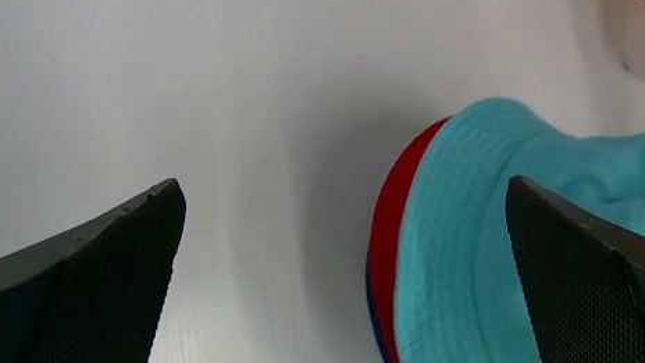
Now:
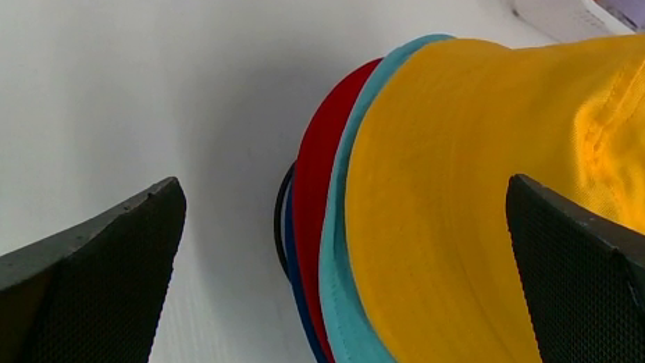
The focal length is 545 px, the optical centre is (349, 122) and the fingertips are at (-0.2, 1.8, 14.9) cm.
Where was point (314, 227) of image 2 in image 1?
[388, 268]
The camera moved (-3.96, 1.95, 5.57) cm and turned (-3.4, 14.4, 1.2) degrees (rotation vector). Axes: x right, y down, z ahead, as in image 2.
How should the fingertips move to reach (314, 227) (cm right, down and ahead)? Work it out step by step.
Same point in image 1: (388, 268)
Lens distortion: small
Corrected for the turn = (388, 268) rotated by (3.4, -14.4, -1.2) degrees = (253, 236)
Shift in x = 253 - 314 = -61 px
Pixels from centre = 253 - 349 = -96 px
Depth = (focal length × move right - pixels from centre × move ahead) / shift = (545 × (-3.96) - (-96) × 5.57) / (-61) = (-2158.2 - (-534.72)) / (-61) = -1623.48 / (-61) = 26.6 cm
Right of the camera = (x - centre x) × depth / focal length = (314 - 349) × 26.6 / 545 = -1.7 cm
Down from the camera = (y - centre y) × depth / focal length = (227 - 122) × 26.6 / 545 = 5.1 cm
From the fingertips = (right, down, depth) - fingertips = (-1.7, 5.1, 26.6) - (-0.2, 1.8, 14.9) = (-1.5, 3.3, 11.7) cm
Would the fingertips close on that exact spot? no
